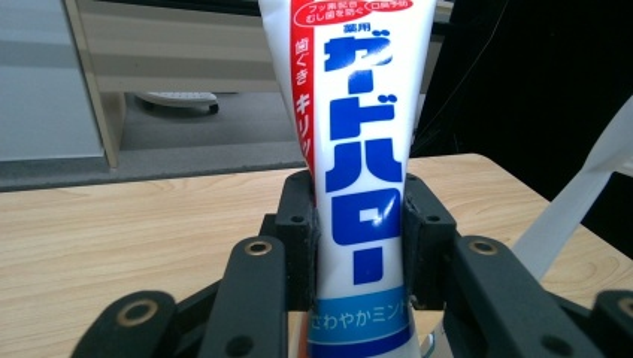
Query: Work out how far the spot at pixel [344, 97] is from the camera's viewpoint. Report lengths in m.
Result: 0.089 metres
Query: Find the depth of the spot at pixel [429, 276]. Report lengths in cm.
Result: 8.0 centimetres
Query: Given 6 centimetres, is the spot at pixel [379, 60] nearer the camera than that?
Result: nope
